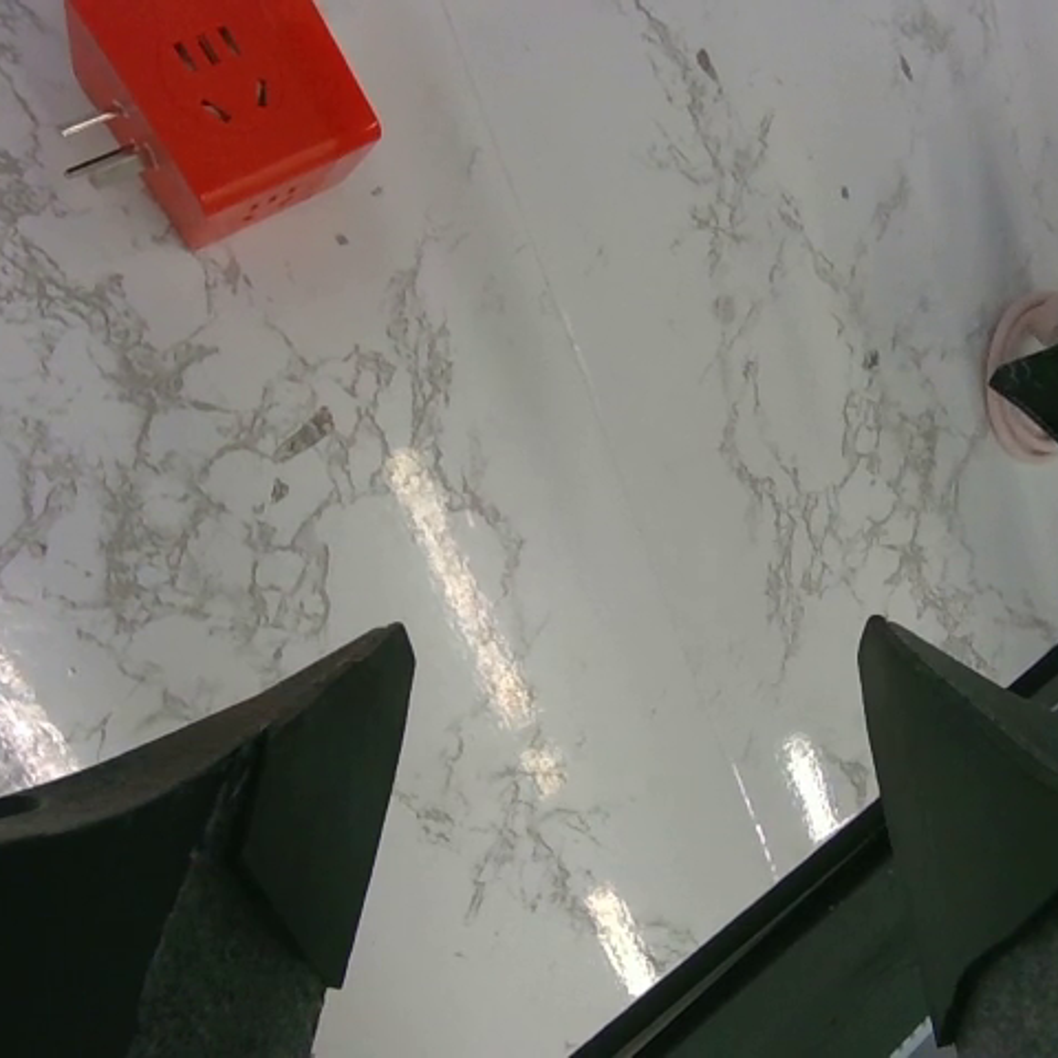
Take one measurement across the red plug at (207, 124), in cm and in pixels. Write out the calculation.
Actual size ≈ 8.2 cm
Edge pixels: (76, 124), (378, 124)
Size in pixels = 378 - 76 = 302 px
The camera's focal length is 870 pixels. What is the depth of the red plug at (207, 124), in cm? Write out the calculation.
Depth = focal length · actual size / size in pixels = 870 · 8.2 / 302 = 23.6 cm
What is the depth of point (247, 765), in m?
0.088
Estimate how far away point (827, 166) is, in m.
0.422
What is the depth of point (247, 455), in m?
0.299
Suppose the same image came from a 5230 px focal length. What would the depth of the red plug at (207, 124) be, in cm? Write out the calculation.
Depth = focal length · actual size / size in pixels = 5230 · 8.2 / 302 = 142.0 cm
